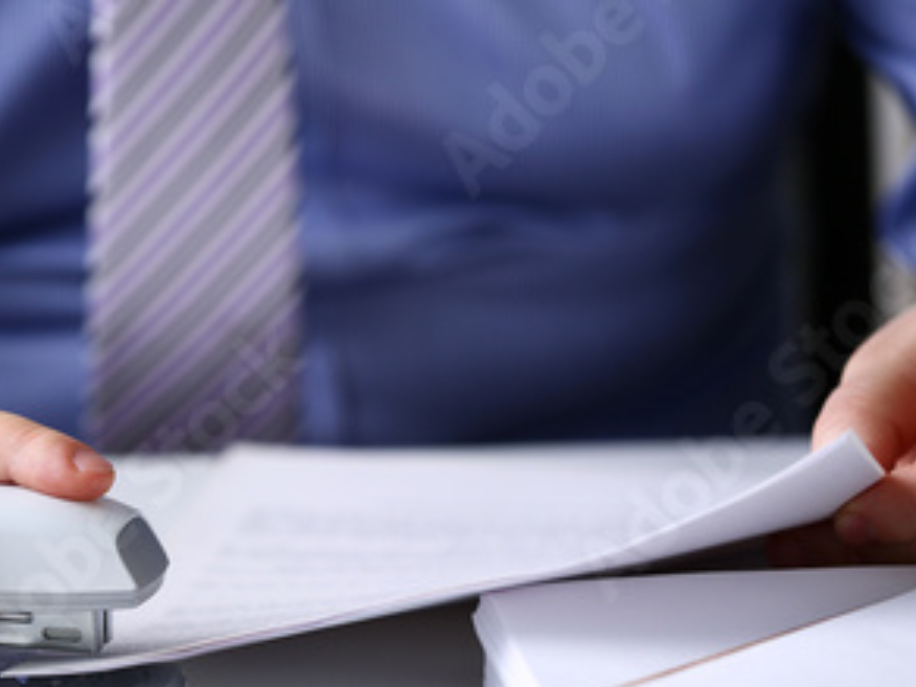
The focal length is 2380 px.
What's the straight distance from the document page @ column 450, row 531 over to the white stapler @ column 7, row 597?
1. 13.6 centimetres
2. 7.7 centimetres
1.
Looking at this photo, what's the depth of the white stapler?
1. 25.7 centimetres
2. 49.8 centimetres
2.
